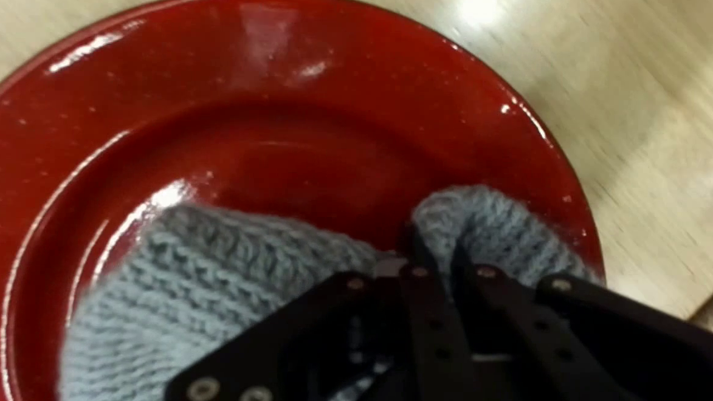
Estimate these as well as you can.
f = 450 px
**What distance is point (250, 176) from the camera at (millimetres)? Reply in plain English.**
Relative to the camera, point (250, 176) sits at a depth of 169 mm.

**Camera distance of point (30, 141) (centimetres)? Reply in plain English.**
Point (30, 141) is at a depth of 14.8 cm.

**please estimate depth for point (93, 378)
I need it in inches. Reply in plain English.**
The camera is separated from point (93, 378) by 5.5 in.

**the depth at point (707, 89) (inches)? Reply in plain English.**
Point (707, 89) is at a depth of 7.9 in.

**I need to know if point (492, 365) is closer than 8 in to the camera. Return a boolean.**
True

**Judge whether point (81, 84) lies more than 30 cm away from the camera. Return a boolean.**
False

